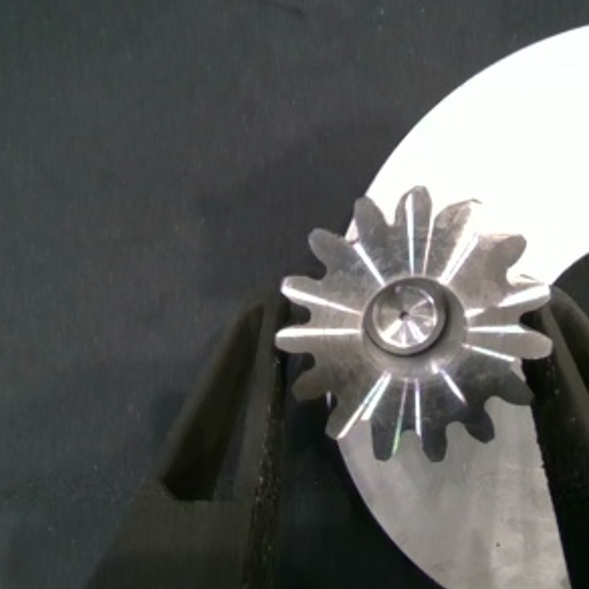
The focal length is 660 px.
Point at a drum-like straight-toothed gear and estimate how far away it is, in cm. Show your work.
Location: (414, 335)
Endpoints: (413, 190), (413, 430)
Size in the image = 430 − 190 = 240 px
Physical size ≈ 3.7 cm
Distance from the camera = focal length × physical size ÷ size in the image = 660 × 3.7 ÷ 240 = 10.2 cm
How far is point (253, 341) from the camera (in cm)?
10.6
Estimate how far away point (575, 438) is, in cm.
8.9
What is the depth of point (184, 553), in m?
0.071
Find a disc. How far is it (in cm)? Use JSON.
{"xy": [583, 138], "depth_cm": 12.6}
